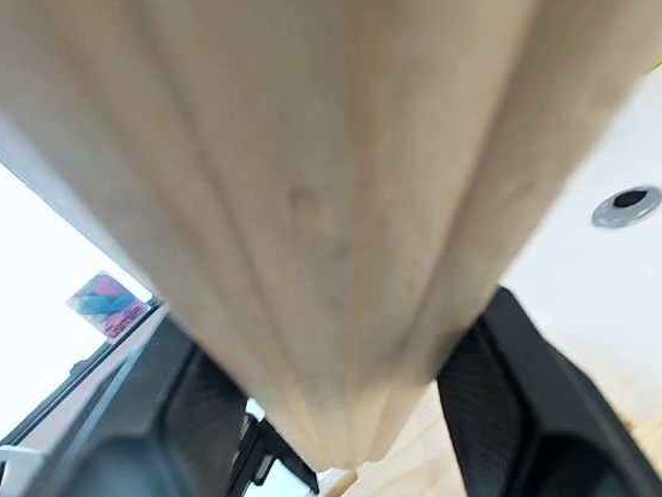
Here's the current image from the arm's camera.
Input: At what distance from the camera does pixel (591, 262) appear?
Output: 12.8in
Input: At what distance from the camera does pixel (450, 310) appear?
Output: 2.5in
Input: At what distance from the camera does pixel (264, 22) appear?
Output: 1.4in
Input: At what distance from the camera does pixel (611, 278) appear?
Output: 11.7in
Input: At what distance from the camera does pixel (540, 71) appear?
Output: 1.6in
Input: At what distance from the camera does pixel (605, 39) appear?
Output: 1.6in
